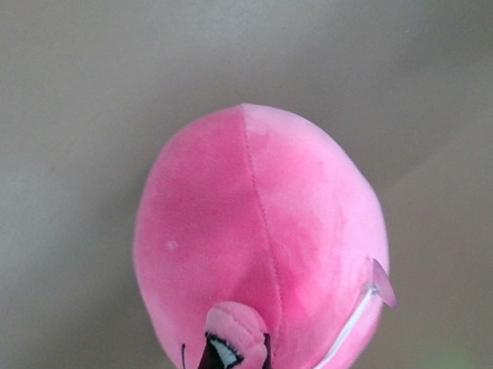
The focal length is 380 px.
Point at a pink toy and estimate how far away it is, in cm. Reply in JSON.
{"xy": [260, 239], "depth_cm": 15.6}
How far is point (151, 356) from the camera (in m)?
0.513
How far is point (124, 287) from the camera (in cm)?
46.8
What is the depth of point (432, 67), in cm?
40.1
